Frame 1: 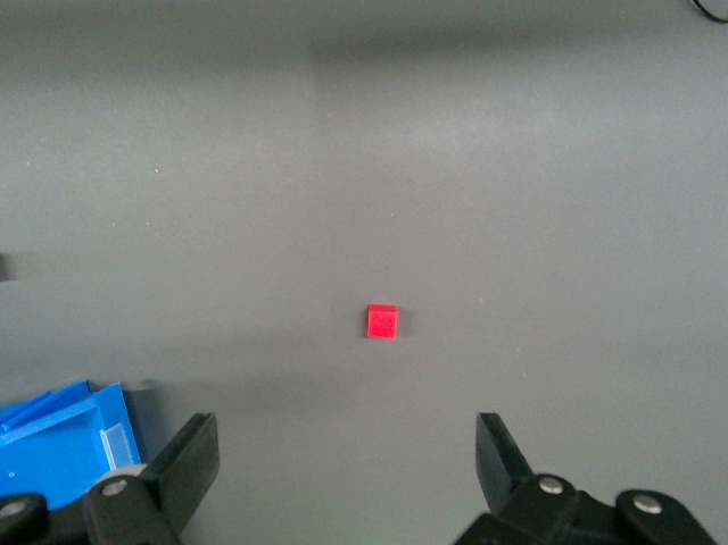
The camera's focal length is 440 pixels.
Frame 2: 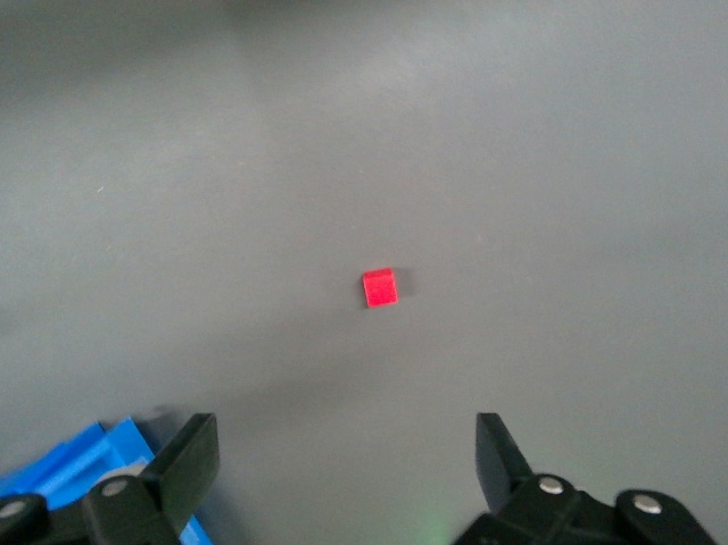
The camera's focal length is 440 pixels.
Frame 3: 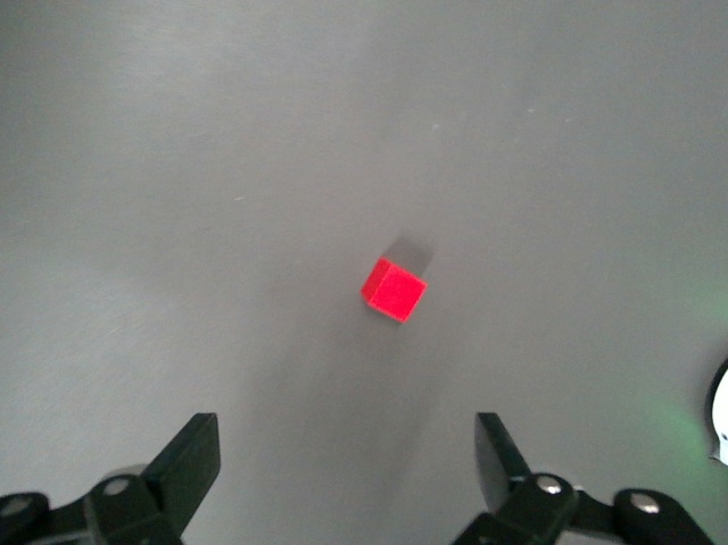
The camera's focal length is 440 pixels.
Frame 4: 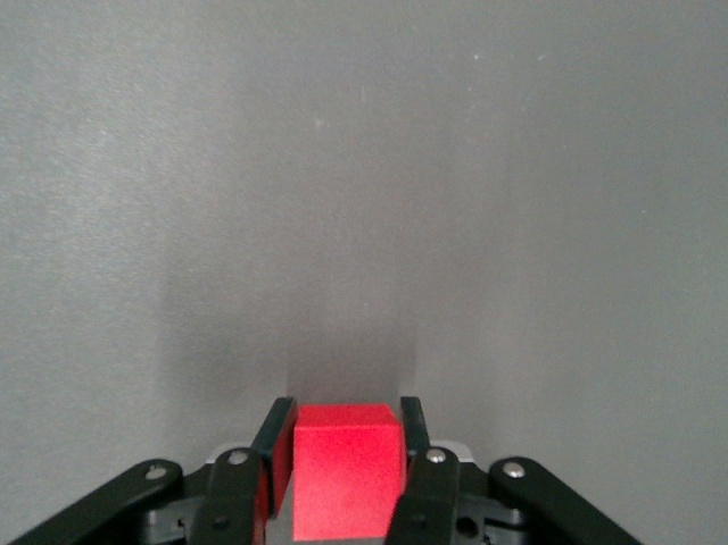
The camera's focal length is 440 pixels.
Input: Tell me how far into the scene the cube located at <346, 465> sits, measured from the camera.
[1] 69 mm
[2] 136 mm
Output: [2] 136 mm
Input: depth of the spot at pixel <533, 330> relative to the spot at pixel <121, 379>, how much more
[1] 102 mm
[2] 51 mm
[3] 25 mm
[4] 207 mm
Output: [2] 51 mm
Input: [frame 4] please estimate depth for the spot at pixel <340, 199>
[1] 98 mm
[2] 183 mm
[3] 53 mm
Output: [2] 183 mm
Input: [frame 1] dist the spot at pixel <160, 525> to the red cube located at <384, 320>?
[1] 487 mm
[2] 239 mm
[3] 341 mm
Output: [1] 487 mm
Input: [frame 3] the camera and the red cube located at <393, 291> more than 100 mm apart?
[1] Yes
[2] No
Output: [1] Yes
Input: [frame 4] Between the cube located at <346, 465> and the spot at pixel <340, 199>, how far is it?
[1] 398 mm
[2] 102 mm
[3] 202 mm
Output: [2] 102 mm
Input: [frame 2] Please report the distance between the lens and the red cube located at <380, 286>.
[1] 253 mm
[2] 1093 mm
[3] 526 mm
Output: [3] 526 mm
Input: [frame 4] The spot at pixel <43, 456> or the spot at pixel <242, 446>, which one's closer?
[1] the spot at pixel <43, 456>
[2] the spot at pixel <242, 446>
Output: [2] the spot at pixel <242, 446>
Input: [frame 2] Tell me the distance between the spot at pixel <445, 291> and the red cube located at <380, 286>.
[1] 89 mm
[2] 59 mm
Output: [1] 89 mm
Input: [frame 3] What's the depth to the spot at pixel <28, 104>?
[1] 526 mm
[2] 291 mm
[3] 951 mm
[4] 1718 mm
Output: [2] 291 mm
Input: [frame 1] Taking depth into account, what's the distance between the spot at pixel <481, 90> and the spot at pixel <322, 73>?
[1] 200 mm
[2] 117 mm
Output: [1] 200 mm
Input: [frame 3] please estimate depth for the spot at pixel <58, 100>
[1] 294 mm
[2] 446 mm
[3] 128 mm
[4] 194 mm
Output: [1] 294 mm
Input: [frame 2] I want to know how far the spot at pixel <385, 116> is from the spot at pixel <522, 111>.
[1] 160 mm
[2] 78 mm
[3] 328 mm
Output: [1] 160 mm
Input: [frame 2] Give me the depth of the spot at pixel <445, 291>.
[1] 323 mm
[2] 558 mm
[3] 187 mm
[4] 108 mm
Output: [2] 558 mm
